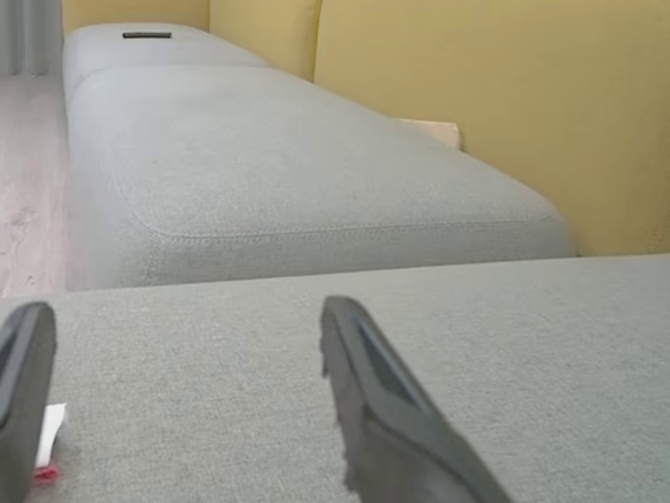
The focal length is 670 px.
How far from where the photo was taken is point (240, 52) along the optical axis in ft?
6.499

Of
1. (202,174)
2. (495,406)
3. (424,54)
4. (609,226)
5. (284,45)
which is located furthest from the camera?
(284,45)

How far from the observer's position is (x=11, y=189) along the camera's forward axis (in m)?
1.754

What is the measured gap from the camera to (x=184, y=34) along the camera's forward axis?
7.083ft

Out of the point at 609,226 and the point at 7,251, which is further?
the point at 7,251

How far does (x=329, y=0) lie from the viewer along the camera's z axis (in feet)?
5.632

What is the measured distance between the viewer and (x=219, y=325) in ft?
1.431

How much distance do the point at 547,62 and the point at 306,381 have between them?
0.767m

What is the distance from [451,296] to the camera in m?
0.516

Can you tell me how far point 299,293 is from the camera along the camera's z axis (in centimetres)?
50.5

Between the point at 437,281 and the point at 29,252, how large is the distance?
113.3cm

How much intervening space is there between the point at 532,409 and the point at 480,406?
0.091ft

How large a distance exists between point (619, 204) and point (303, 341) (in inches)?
23.88

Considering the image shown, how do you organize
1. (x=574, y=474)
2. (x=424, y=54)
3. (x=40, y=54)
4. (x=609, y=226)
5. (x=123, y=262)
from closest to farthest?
(x=574, y=474) < (x=123, y=262) < (x=609, y=226) < (x=424, y=54) < (x=40, y=54)

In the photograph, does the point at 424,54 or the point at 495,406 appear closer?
the point at 495,406

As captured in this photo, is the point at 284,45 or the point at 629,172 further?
the point at 284,45

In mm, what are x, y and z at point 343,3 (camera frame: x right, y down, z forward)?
(14, -590, 1636)

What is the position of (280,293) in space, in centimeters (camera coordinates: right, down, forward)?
(-4.1, 3.2, 50.3)

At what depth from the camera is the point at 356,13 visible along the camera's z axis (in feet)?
5.130

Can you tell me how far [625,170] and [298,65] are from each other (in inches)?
45.71

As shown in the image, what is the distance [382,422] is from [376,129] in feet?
3.412

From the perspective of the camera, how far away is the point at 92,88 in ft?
4.610

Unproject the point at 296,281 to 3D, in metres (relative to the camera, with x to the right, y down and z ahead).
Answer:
(-0.032, 0.024, 0.548)
